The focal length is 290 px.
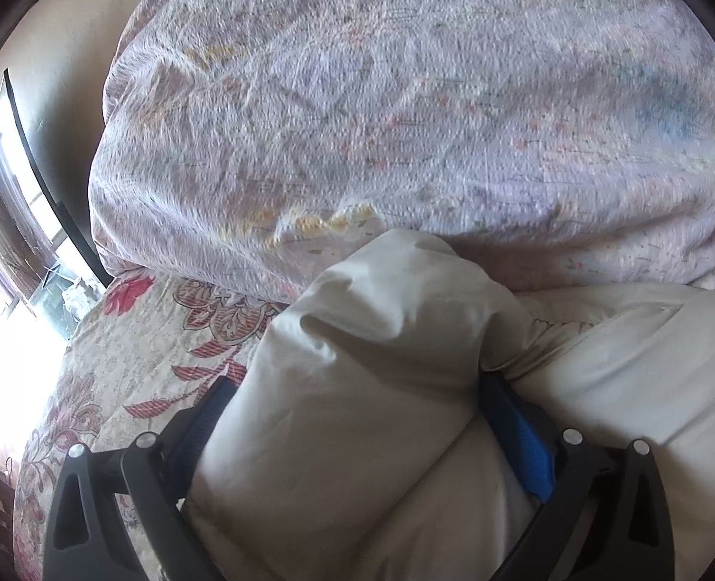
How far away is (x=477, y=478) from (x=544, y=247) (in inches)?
3.67

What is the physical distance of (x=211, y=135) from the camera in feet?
0.456

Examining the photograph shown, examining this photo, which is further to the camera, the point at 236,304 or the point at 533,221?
the point at 236,304

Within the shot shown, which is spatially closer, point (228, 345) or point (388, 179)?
point (388, 179)

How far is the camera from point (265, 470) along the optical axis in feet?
0.210

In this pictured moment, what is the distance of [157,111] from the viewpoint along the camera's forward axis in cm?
14.6

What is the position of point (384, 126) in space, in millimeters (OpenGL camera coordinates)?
(12, 74, -116)

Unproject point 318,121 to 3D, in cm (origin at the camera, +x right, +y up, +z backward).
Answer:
(-1.9, 8.2, -12.4)

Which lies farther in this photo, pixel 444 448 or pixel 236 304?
pixel 236 304

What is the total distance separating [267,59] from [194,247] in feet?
0.407

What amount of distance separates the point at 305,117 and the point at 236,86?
0.058 meters

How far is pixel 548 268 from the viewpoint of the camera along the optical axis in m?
0.109

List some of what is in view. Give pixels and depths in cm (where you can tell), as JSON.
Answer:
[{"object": "crumpled lilac floral duvet", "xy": [408, 130], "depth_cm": 11.4}, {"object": "bright window", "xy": [45, 215]}, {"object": "puffy beige garment", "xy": [389, 315]}]

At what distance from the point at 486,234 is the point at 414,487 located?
0.321 ft

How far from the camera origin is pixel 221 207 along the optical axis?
14.1cm

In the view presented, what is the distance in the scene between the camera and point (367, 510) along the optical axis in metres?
0.070

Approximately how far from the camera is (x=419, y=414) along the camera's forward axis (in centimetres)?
9.0

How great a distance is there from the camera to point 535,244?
10.3 centimetres
